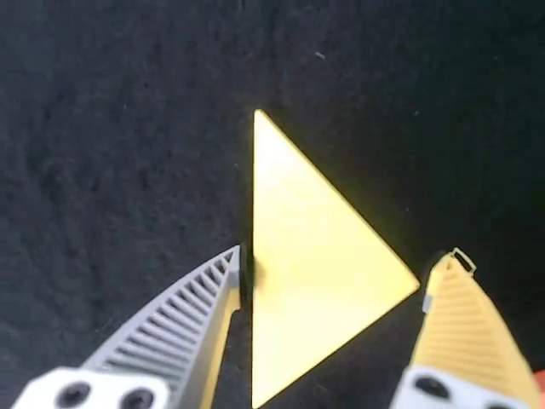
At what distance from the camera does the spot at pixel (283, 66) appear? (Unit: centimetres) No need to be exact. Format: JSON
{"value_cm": 12}
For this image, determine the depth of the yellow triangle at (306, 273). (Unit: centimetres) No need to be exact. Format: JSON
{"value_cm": 11}
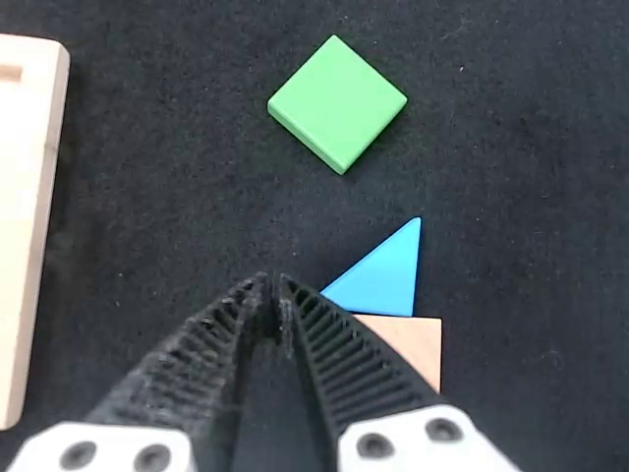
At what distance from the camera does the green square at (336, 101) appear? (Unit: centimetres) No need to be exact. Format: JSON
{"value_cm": 16}
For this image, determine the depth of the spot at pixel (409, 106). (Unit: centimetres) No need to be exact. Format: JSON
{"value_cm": 17}
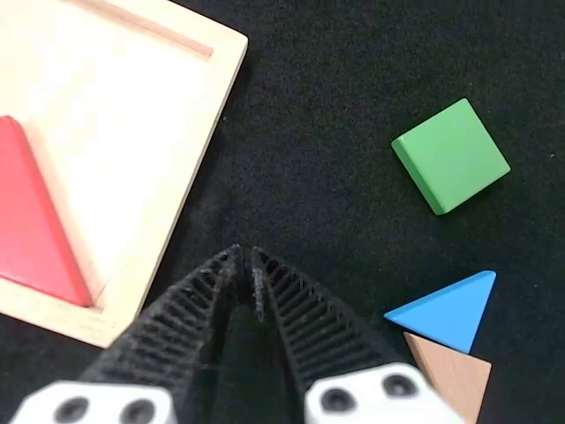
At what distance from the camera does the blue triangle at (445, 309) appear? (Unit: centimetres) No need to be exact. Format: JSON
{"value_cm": 15}
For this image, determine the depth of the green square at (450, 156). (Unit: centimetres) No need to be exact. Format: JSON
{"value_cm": 16}
